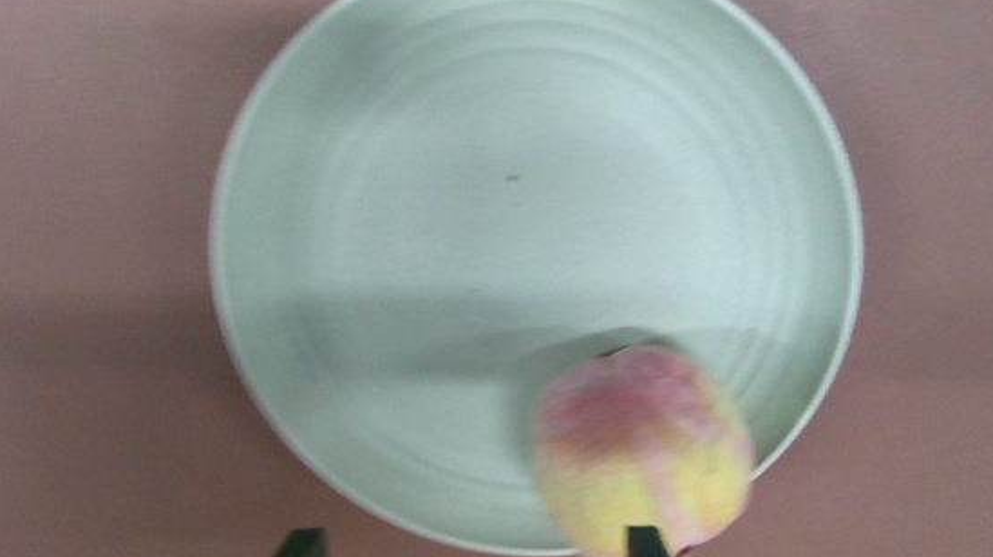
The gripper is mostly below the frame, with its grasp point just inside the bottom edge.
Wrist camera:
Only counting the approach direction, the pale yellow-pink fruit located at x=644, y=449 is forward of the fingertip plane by 2.2 inches.
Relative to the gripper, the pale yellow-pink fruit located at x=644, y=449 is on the right.
